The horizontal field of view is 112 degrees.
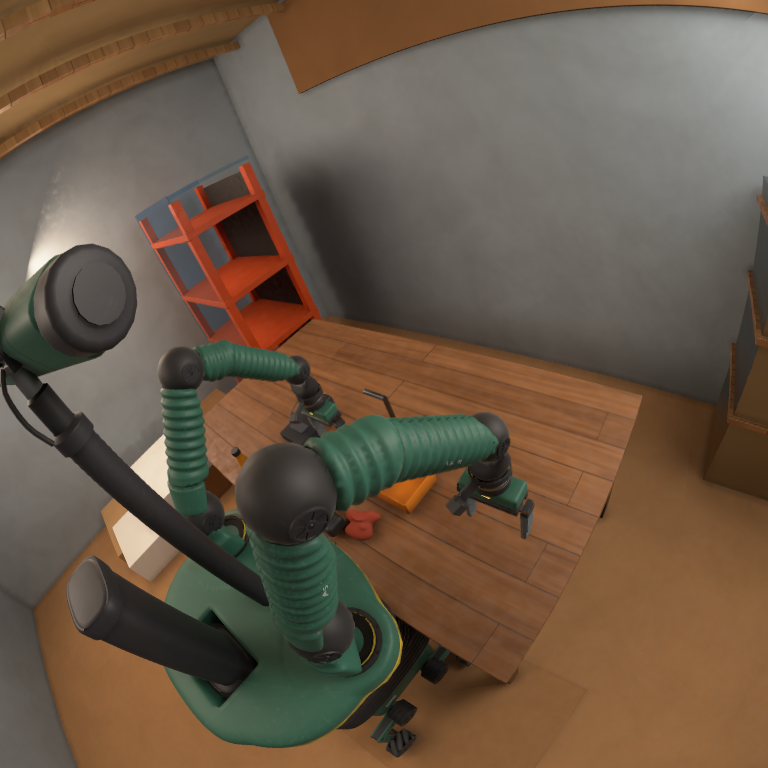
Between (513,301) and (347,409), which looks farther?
(513,301)

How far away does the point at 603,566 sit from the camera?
4.449 feet

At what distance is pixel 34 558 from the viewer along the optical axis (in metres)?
1.989

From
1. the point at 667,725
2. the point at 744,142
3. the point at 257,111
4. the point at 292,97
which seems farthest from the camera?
the point at 257,111

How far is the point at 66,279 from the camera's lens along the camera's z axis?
0.222m

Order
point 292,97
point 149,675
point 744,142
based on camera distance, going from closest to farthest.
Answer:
1. point 744,142
2. point 149,675
3. point 292,97

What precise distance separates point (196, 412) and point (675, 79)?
1899 millimetres

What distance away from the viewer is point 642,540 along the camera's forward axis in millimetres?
1361

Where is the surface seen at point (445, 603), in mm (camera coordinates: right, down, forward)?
(150, 536, 850)

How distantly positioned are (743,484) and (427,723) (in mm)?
1727

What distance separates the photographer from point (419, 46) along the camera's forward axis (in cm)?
140.9

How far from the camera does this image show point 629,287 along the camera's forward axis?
5.427 feet

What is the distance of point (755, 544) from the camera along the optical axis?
42.31 inches

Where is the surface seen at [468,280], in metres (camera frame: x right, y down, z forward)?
(0.526, -0.645, 2.352)

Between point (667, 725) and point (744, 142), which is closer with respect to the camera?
point (667, 725)

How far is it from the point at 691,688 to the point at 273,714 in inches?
58.77

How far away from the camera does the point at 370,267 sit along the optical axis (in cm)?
286.2

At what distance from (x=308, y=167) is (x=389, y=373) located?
184.6cm

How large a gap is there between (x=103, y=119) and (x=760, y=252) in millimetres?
3686

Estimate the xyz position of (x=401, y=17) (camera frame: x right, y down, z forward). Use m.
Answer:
(0.084, -1.756, 1.300)

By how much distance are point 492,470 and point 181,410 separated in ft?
1.804

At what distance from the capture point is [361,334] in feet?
6.166

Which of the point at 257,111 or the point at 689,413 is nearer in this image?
the point at 689,413
